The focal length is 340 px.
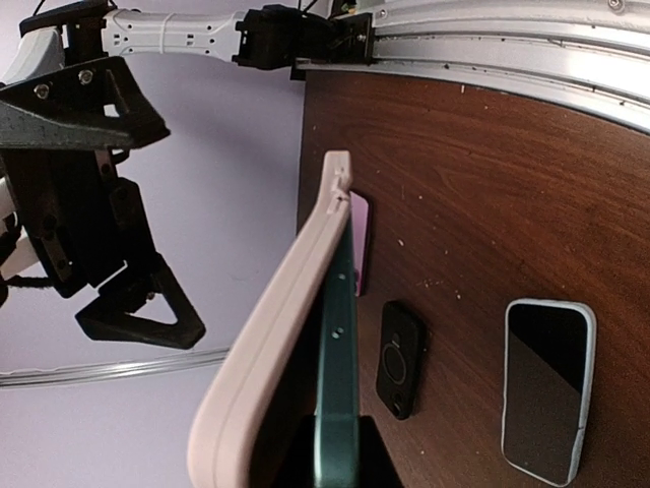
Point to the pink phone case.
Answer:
[360, 240]

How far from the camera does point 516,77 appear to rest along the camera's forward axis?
0.21m

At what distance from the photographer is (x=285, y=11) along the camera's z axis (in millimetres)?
356

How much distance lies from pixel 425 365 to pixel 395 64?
13.53 inches

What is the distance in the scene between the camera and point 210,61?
56.2 cm

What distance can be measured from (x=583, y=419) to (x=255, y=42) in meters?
0.51

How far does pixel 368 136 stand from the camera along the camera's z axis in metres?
0.42

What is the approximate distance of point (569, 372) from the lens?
0.615 ft

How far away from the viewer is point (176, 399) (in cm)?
77.3

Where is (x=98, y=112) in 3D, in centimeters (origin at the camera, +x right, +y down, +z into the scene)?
(-10.2, -6.1, 11.5)

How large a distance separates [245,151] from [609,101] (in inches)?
25.84

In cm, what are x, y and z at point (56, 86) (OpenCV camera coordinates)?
(-11.3, -6.8, 9.5)

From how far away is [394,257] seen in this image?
15.93 inches

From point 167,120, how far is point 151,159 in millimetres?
85

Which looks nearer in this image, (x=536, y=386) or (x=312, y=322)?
(x=312, y=322)

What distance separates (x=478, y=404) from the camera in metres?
0.29

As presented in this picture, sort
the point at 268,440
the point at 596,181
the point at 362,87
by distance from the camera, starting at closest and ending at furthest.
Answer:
1. the point at 268,440
2. the point at 596,181
3. the point at 362,87

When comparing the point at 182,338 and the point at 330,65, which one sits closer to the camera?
the point at 182,338
